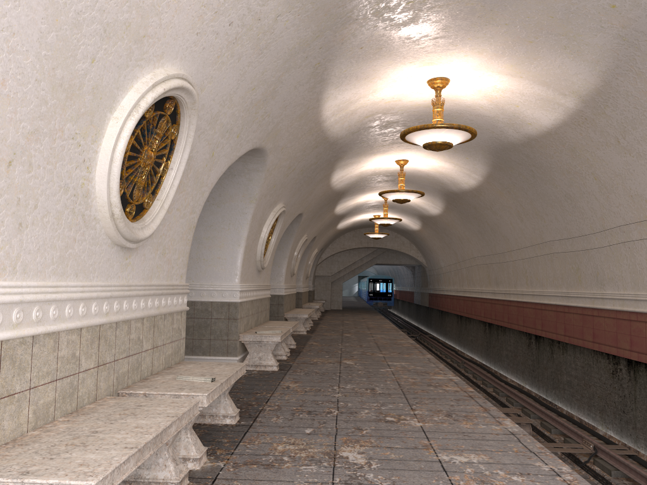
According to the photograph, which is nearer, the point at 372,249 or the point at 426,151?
the point at 426,151

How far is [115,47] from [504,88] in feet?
18.9

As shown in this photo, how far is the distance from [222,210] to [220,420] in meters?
3.63

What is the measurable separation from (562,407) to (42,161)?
10.5 meters

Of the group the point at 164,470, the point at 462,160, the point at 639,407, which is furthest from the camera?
the point at 462,160

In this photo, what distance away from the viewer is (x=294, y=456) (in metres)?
4.07

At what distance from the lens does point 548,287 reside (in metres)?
11.2

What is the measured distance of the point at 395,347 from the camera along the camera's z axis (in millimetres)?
11456

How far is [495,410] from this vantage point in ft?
18.9

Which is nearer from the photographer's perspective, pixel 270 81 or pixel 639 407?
pixel 270 81

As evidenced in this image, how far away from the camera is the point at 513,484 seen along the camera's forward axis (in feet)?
11.8

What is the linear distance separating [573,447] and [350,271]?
68.9 feet

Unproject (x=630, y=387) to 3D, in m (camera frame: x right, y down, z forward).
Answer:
(4.46, 2.10, 8.12)

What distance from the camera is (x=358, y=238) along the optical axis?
2664 centimetres

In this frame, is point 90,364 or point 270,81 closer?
point 90,364

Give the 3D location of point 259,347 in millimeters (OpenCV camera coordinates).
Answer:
(-928, 1523, 8111)

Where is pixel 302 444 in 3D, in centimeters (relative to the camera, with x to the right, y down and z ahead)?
(-17, 158, 438)

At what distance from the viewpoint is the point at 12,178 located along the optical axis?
97.0 inches

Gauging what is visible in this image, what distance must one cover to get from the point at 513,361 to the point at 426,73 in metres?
8.94

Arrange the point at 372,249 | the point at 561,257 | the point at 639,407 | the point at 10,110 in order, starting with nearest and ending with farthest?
the point at 10,110 → the point at 639,407 → the point at 561,257 → the point at 372,249

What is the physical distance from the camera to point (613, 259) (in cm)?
837

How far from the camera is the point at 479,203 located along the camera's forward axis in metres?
13.3

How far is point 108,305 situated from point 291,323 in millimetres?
7098
